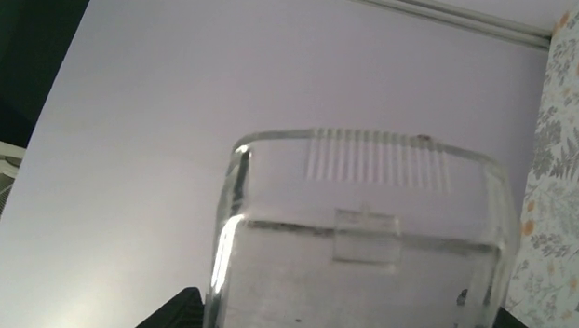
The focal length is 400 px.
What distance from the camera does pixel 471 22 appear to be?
807 millimetres

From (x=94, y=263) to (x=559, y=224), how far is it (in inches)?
31.87

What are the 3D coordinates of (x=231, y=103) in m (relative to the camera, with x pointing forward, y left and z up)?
(0.820, 0.115, 0.120)

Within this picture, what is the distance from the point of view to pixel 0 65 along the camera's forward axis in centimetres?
290.5

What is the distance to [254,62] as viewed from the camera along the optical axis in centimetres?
83.3

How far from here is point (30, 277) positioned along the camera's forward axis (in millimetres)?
784

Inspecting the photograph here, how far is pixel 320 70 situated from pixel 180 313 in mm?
785

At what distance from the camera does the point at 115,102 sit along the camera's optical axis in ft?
2.737

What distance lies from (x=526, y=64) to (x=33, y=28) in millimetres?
3208

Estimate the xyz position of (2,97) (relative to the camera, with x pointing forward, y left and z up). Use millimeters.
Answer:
(2876, 1934, 449)

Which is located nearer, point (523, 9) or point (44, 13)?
point (523, 9)

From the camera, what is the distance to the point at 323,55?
82.7 centimetres

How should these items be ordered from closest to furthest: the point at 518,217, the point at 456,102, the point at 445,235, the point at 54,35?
1. the point at 445,235
2. the point at 518,217
3. the point at 456,102
4. the point at 54,35

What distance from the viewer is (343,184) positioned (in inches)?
2.57

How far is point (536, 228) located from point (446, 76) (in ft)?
1.143

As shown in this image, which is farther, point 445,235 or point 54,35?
point 54,35

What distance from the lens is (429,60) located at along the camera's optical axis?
2.665 feet

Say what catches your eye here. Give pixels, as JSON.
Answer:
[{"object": "clear plastic cover", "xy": [357, 268]}]
